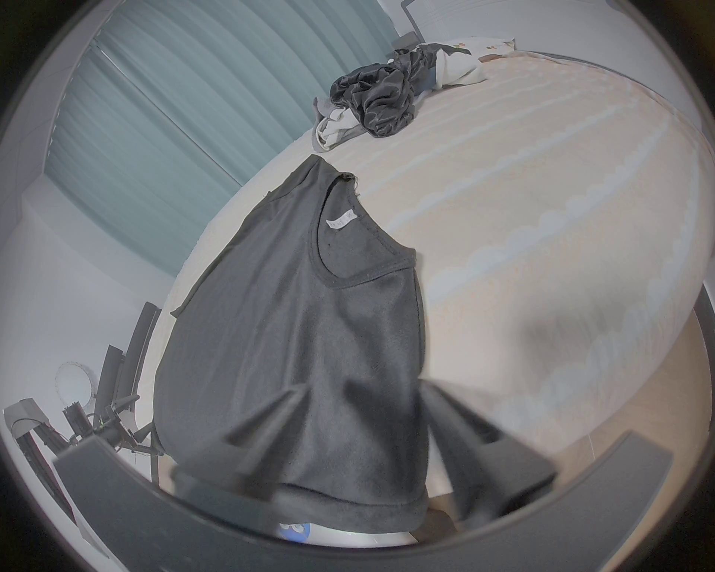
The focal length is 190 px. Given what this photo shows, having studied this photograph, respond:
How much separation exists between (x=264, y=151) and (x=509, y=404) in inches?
71.53

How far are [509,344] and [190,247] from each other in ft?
8.308

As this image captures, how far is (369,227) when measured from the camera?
0.171 meters

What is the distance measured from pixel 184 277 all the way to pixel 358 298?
0.952 meters

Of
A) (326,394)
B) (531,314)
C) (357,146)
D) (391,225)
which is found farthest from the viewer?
(357,146)

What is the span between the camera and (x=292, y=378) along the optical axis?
0.129 meters

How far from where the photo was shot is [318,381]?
0.116 meters

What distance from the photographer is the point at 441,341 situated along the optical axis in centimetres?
9.5

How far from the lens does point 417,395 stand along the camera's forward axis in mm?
88

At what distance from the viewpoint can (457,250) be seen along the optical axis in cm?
11.6

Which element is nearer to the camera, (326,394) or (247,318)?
(326,394)

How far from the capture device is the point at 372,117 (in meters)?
0.262

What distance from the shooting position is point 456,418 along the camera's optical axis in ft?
0.210

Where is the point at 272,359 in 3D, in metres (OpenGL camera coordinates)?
(-0.073, -0.063, -0.151)

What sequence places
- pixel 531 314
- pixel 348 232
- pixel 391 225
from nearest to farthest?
pixel 531 314
pixel 391 225
pixel 348 232

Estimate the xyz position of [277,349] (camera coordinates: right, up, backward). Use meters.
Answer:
(-0.068, -0.055, -0.154)

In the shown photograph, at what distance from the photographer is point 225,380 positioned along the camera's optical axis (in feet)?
0.567

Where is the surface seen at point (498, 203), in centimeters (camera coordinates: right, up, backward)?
(10.3, 6.0, -11.4)

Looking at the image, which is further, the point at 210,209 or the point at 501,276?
the point at 210,209

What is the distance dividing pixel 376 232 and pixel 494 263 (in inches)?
3.84

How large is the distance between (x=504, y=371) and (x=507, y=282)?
4.8 centimetres

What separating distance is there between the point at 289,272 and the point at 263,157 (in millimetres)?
1630
